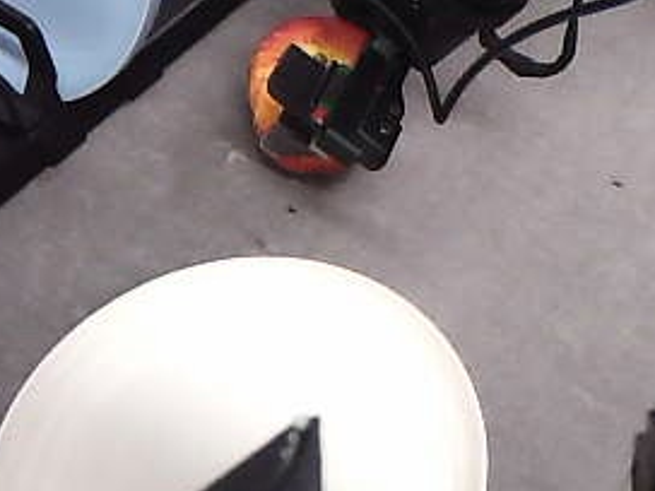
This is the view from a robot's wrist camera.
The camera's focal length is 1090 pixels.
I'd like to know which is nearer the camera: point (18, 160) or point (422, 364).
I'd say point (422, 364).

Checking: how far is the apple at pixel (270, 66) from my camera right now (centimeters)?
Depth: 53.1 centimetres.

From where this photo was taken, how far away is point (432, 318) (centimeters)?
Close to 51.9 centimetres.

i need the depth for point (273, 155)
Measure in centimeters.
Approximately 55.2 centimetres.

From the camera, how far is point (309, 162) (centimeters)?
55.3 centimetres from the camera.

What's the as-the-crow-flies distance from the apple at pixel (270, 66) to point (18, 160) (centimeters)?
It comes to 14.0 centimetres.

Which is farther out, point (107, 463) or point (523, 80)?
point (523, 80)

